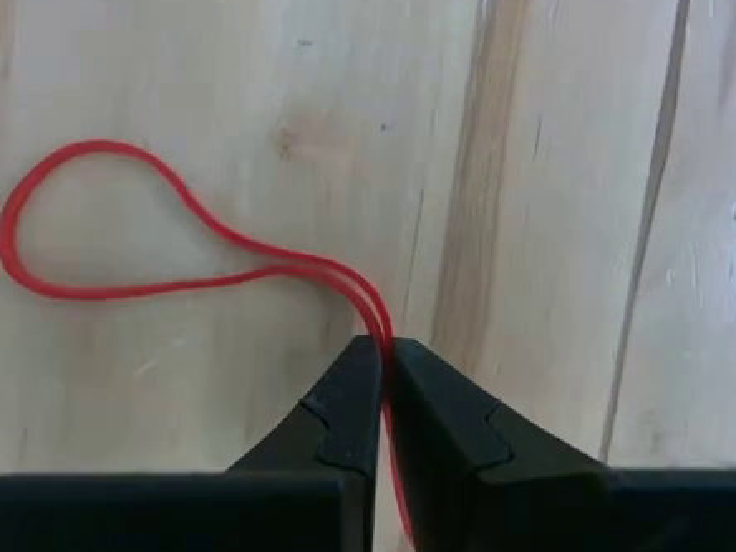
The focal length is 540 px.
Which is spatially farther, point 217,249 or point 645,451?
point 645,451

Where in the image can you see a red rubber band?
[98,226]

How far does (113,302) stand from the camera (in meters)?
0.104

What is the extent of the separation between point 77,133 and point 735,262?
0.473 feet

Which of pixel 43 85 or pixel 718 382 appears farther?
pixel 718 382

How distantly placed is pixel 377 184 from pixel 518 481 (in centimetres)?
7.0

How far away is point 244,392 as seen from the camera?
111mm

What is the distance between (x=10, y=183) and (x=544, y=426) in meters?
0.122

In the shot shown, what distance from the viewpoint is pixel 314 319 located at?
111 millimetres

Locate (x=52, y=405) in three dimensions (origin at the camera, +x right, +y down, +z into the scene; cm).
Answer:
(-6.3, 2.6, 10.4)

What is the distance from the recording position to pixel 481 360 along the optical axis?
0.119 m

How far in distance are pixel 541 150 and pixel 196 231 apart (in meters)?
0.074

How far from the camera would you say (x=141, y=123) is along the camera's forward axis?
101mm

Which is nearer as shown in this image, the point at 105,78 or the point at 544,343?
the point at 105,78

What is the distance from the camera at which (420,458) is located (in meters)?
0.082

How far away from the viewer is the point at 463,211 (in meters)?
0.114

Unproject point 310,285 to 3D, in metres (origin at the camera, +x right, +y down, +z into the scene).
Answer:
(-0.012, 0.002, 0.110)

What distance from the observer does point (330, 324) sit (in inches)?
4.41
